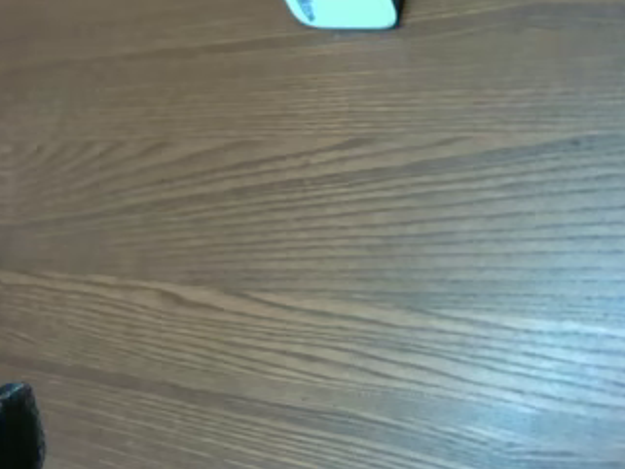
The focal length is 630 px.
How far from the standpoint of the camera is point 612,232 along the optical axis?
1.232 feet

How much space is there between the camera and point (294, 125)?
0.494m

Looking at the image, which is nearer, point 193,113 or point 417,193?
point 417,193

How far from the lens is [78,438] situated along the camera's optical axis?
0.505 m

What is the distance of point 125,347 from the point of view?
1.667 feet

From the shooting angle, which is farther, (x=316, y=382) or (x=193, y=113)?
(x=193, y=113)

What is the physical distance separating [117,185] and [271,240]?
16.6cm

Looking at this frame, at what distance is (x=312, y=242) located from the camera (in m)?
0.461

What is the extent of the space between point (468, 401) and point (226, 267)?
202mm

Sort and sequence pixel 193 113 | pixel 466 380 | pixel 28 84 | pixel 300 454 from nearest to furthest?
pixel 466 380, pixel 300 454, pixel 193 113, pixel 28 84

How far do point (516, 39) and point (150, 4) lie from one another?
35.5 centimetres

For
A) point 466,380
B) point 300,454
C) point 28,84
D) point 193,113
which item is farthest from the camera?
point 28,84

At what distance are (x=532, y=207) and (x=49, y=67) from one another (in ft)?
1.625

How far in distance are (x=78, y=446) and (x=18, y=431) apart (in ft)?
1.480

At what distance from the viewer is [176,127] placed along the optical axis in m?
0.545

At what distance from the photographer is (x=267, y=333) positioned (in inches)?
18.04

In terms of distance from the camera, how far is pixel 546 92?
41.3 centimetres

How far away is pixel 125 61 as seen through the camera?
59.4 centimetres

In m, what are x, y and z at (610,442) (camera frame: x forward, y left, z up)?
(0.351, -0.166, -0.115)

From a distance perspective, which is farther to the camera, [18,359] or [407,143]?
[18,359]

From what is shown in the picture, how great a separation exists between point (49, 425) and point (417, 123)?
1.219 ft

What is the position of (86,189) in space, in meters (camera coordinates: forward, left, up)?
(0.570, 0.200, 0.041)

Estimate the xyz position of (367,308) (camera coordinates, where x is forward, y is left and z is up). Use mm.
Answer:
(431, -37, -49)
